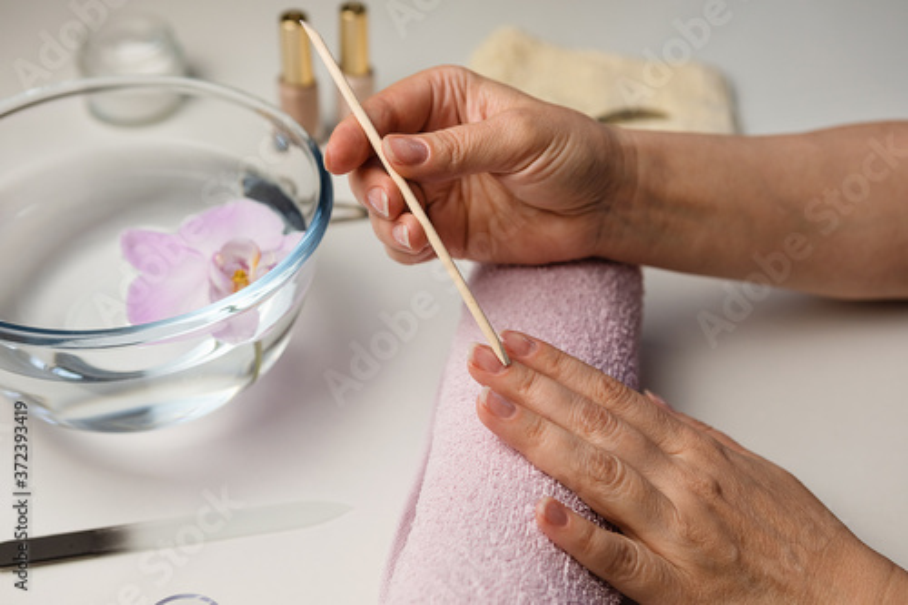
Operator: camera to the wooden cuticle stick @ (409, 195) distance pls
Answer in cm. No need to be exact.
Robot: About 62 cm from the camera.
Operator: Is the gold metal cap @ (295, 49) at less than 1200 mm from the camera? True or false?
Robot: True.
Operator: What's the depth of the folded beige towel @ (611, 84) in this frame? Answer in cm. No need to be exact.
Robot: 84 cm.
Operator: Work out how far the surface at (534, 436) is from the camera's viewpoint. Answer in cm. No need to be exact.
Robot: The depth is 59 cm.
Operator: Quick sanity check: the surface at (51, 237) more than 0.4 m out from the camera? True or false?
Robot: True.
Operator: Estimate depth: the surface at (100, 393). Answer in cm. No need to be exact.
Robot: Depth: 63 cm.
